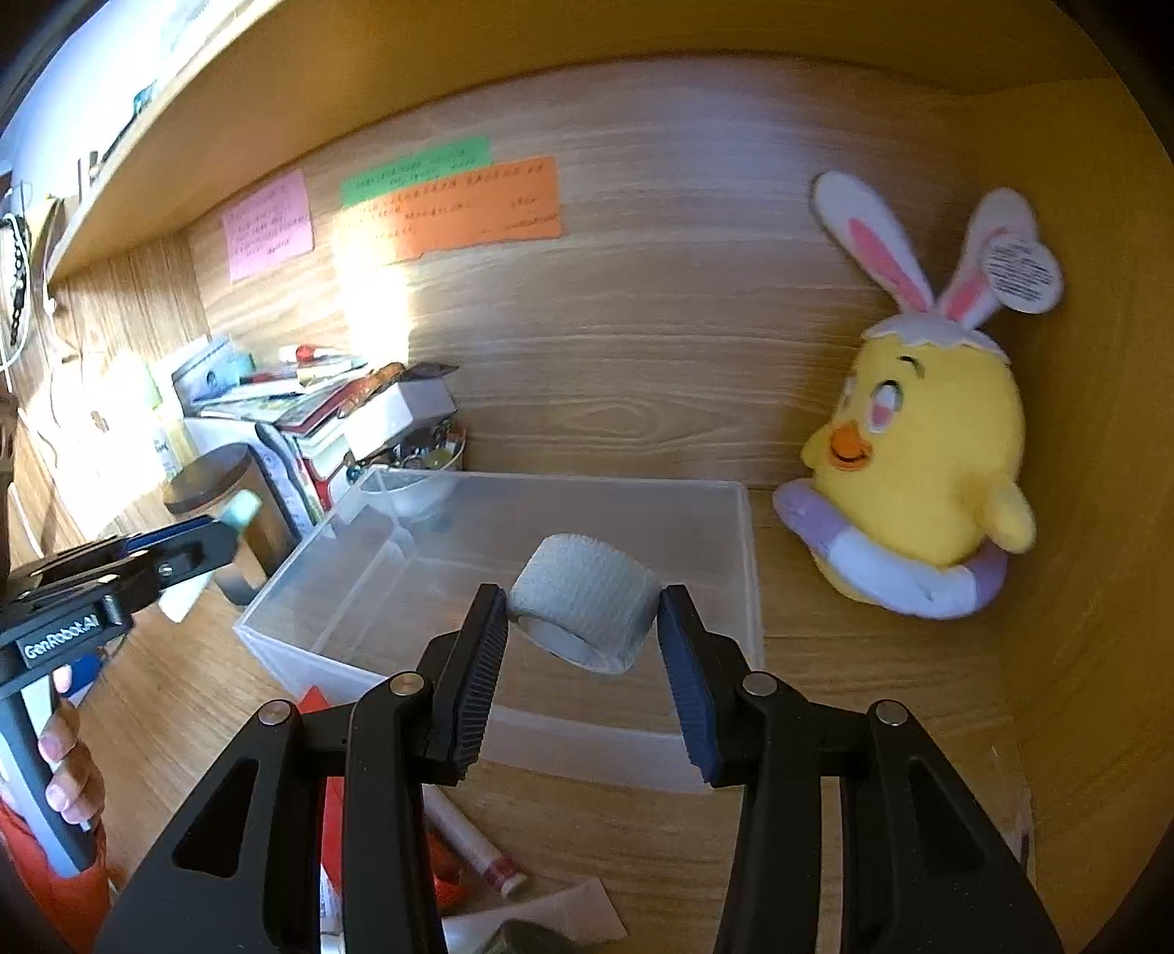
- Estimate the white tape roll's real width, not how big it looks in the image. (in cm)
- about 4 cm
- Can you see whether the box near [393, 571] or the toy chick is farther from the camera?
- the box
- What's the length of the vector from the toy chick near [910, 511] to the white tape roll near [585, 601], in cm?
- about 18 cm
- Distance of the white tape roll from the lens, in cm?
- about 11 cm
